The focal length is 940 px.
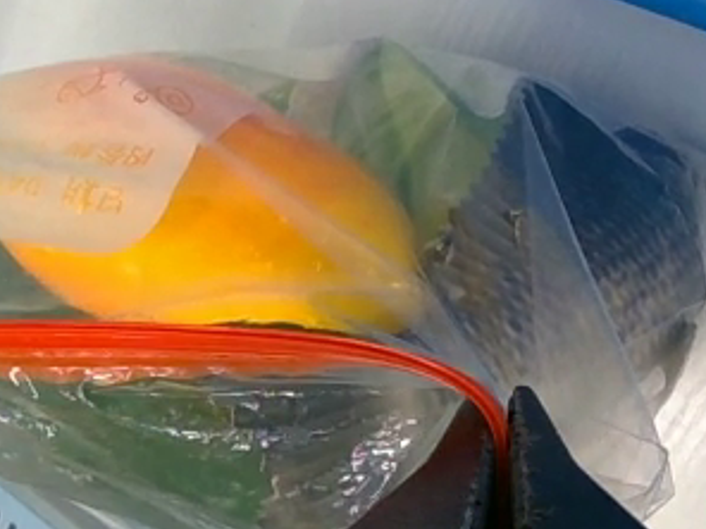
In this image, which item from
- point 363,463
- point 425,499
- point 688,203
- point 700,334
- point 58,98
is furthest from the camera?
point 700,334

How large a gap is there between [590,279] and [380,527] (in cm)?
11.5

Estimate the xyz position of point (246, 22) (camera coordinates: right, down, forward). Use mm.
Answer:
(-41, -96, 394)

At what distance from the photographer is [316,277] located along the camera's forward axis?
17.9 cm

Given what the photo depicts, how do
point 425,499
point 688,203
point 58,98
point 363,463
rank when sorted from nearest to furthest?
point 425,499 < point 363,463 < point 58,98 < point 688,203

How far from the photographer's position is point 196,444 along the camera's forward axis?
18.2 cm

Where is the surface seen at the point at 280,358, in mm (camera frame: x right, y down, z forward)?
(-13, 17, 170)

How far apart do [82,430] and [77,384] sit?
0.010m

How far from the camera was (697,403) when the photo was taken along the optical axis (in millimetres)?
308

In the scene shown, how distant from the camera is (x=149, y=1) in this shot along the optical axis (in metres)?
0.417

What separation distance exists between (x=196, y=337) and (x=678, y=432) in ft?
0.672

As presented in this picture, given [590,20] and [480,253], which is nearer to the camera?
[480,253]

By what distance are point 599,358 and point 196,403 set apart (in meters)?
0.086

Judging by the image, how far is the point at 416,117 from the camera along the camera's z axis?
21.7cm

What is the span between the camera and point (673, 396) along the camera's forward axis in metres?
0.312

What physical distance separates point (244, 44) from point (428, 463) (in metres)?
0.292

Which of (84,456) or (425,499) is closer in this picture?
(425,499)

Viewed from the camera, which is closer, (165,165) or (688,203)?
(165,165)

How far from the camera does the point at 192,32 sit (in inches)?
16.04

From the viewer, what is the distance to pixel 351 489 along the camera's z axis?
0.173 metres

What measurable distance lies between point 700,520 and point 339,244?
200mm

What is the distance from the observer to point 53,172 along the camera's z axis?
20.0 cm

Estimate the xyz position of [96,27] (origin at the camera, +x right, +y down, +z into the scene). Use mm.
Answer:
(-107, -100, 431)
